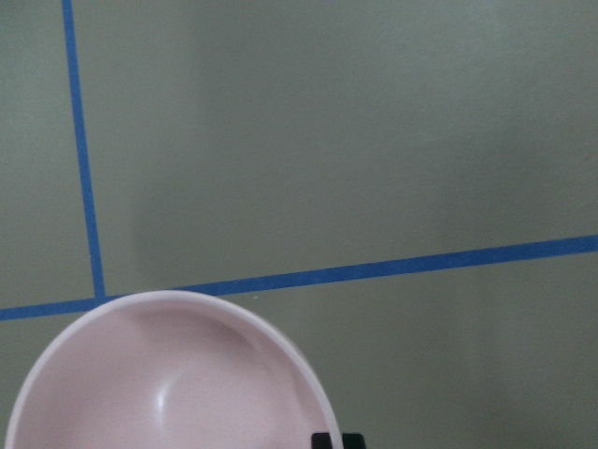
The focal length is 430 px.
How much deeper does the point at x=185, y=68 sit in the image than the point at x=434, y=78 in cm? 5.1 centimetres
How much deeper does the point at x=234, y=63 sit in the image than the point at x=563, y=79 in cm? 6.2 centimetres
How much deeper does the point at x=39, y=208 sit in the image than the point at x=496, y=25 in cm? 9.8 centimetres
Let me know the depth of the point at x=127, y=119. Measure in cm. 35.5 centimetres
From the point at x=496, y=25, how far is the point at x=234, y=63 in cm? 18.5 centimetres
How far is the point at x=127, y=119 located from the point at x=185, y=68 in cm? 6.5 centimetres
